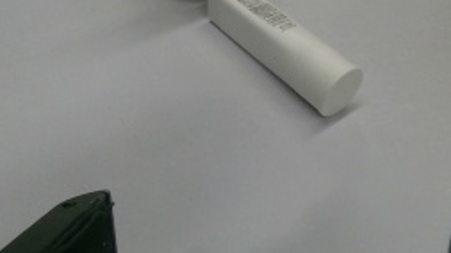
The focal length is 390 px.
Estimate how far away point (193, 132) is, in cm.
16.1
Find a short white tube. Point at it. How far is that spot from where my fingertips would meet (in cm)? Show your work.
Where the fingertips would meet: at (278, 205), depth ≈ 11.2 cm
Short white tube: at (284, 43), depth ≈ 16.9 cm
Forward = object depth − fingertip depth = 16.9 − 11.2 = 5.7 cm
Right of the fingertips ≈ 0.8 cm
Down from the fingertips ≈ -6.8 cm
Total distance = √(forward² + right² + down²) = √(5.7² + 0.8² + (-6.8)²) = 8.9 cm
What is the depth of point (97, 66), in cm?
17.8
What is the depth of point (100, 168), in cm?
14.6
